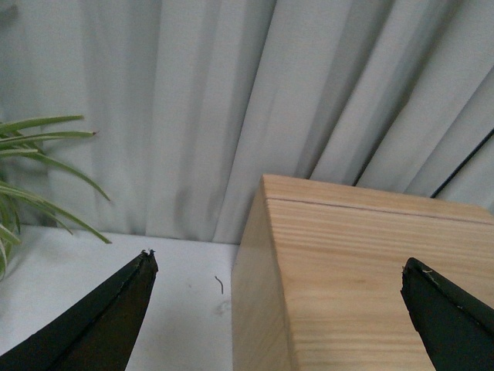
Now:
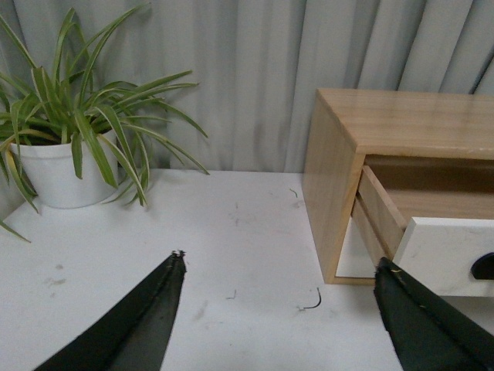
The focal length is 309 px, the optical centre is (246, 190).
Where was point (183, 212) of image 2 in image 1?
hidden
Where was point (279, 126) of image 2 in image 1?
[210, 195]
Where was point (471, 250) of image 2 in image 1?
out of view
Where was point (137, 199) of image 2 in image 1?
out of view
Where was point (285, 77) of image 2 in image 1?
[223, 141]
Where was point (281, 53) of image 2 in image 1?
[219, 111]
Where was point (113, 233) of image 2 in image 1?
out of view
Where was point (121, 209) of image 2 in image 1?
out of view
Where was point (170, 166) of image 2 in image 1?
[56, 224]
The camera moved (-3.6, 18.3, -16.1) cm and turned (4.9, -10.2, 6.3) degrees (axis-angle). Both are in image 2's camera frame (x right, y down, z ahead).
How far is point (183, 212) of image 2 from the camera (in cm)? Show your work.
In image 1: hidden, so can't triangulate
Depth ≈ 56.0 cm
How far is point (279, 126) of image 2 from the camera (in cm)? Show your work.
In image 1: (210, 195)
Lens distortion: small
Corrected for the turn = (210, 195) rotated by (-4.9, 10.2, -6.3) degrees = (267, 222)
Parallax in y = 222 - 126 = 96 px
Pixels from centre = 222 - 190 = 32 px
Depth = (focal length × move down - pixels from centre × move ahead) / parallax = (309 × 18.3 - 32 × (-16.1)) / 96 = (5654.7 - (-515.2)) / 96 = 6169.9 / 96 = 64.3 cm
